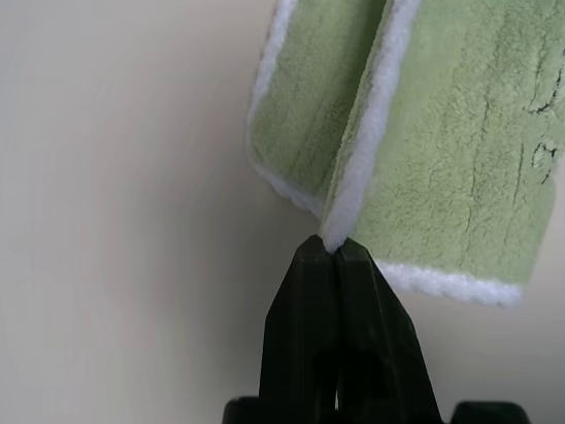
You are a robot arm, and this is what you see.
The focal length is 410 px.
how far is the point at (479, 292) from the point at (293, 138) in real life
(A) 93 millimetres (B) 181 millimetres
A
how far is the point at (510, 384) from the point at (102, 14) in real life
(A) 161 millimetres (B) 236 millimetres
B
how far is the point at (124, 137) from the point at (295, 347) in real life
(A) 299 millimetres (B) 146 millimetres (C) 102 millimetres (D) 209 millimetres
B
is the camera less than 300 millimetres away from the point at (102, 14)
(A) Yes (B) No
A
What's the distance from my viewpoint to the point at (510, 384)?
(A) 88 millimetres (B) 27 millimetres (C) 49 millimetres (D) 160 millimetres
D
